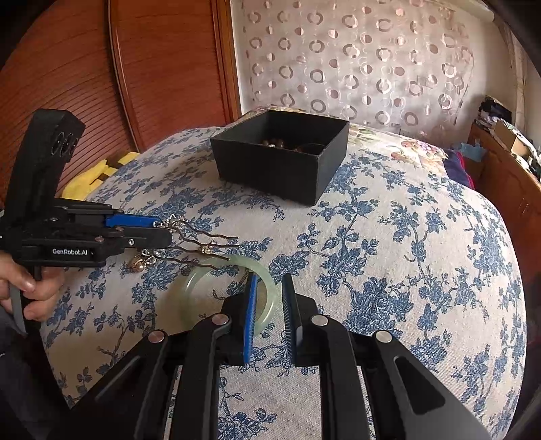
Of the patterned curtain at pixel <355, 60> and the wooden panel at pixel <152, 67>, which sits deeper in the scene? patterned curtain
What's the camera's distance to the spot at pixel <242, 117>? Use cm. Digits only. 124.8
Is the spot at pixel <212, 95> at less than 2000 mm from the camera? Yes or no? yes
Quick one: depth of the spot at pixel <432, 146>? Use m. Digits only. 0.959
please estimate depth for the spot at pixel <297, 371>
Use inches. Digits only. 4.1
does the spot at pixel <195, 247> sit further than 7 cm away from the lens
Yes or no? yes
